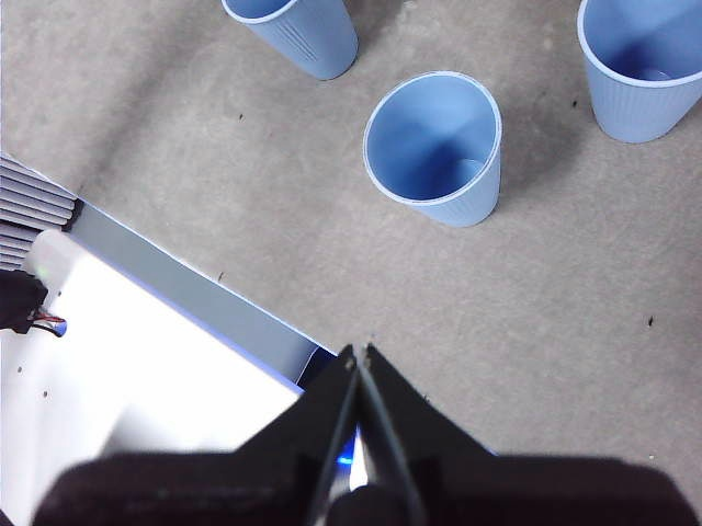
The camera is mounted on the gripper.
> What is the depth value of the spot at x=200, y=114? Use inches.
The distance between the lens and the spot at x=200, y=114 is 20.1 inches.
> From this vantage point, how far off is the spot at x=349, y=122? Use inches.
In camera coordinates, the spot at x=349, y=122 has a depth of 17.4 inches.
> Out of the spot at x=464, y=384 and the spot at x=129, y=336, which one is the farther away?
Measured from the camera, the farther of the spot at x=464, y=384 and the spot at x=129, y=336 is the spot at x=129, y=336.
> Need the farther of the spot at x=440, y=282 and the spot at x=182, y=240 from the camera.
In terms of distance to the camera, between the spot at x=440, y=282 and the spot at x=182, y=240 the larger belongs to the spot at x=182, y=240.
